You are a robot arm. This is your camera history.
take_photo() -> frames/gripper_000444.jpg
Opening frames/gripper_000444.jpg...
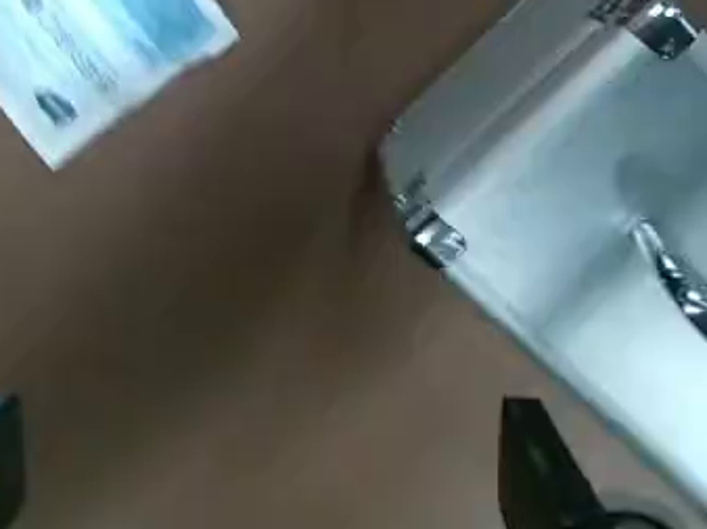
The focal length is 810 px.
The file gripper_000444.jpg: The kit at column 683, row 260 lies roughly 28.0 cm from the fingertips.
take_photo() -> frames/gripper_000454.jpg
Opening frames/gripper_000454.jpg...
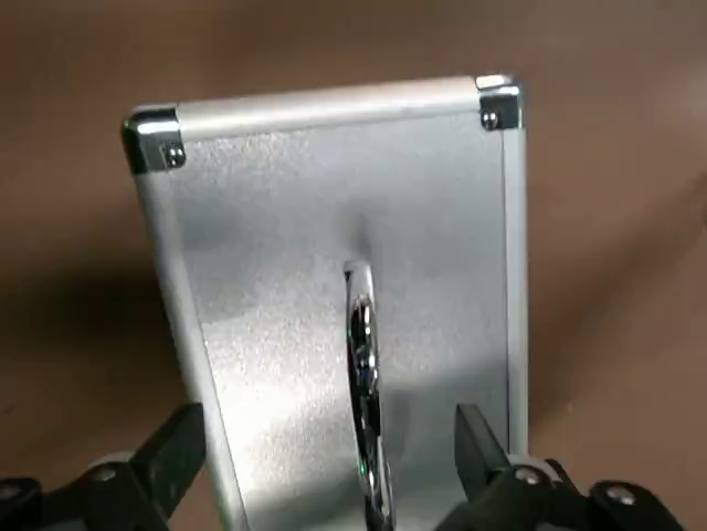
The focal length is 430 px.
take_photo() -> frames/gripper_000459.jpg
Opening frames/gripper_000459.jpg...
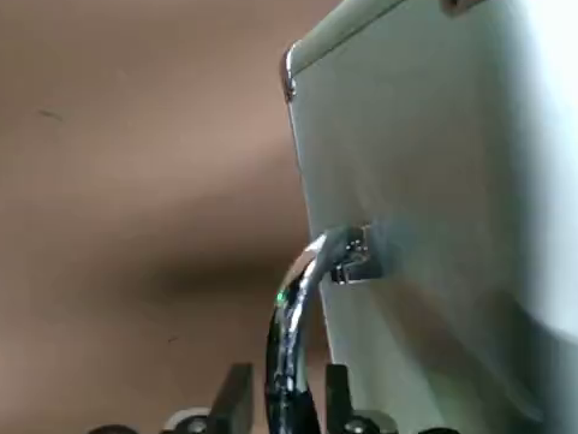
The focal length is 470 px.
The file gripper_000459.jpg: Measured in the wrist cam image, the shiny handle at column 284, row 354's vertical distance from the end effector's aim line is 1.6 cm up.
